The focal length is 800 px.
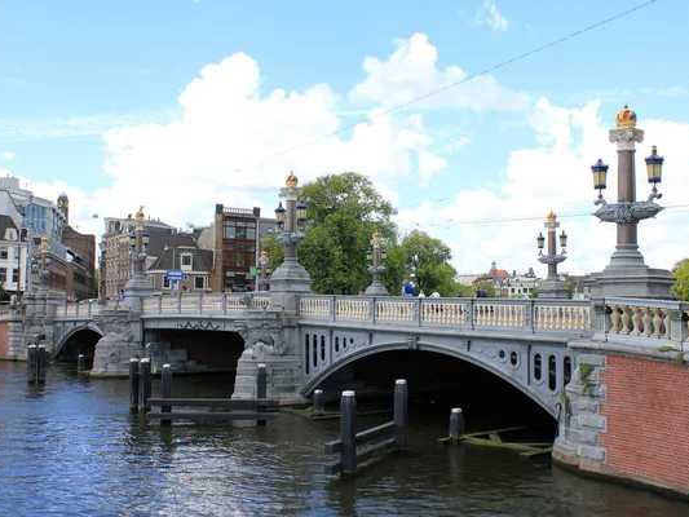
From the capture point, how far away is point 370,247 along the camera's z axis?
63484 millimetres

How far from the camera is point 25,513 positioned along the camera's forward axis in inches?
647

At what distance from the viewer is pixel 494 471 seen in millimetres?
19234

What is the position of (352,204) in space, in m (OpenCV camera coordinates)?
(0.62, -4.31, 64.50)

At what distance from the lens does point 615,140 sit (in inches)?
702

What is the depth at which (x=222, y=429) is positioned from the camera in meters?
25.9

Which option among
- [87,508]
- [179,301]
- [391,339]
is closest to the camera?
[87,508]

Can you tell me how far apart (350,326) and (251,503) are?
388 inches

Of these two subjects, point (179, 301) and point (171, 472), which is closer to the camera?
point (171, 472)

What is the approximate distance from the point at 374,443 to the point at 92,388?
21109 mm

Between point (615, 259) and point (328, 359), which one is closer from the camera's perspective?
point (615, 259)

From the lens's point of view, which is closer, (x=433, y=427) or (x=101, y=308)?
(x=433, y=427)

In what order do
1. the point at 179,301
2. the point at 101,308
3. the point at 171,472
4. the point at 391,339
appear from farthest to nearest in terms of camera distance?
the point at 101,308
the point at 179,301
the point at 391,339
the point at 171,472

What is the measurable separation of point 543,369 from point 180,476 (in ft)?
30.0

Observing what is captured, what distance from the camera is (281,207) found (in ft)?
101

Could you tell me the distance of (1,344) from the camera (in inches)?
2190

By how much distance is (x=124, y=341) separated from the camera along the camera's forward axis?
42448 millimetres

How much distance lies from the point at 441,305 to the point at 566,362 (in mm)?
3722

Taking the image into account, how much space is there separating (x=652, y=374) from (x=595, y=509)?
2.86 metres

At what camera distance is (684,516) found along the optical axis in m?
14.4

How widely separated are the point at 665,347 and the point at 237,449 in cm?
1232

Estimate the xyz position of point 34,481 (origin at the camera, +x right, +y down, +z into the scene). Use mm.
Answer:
(-7339, 5276, 19050)

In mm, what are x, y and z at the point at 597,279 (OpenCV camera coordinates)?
(5496, 463, 17358)
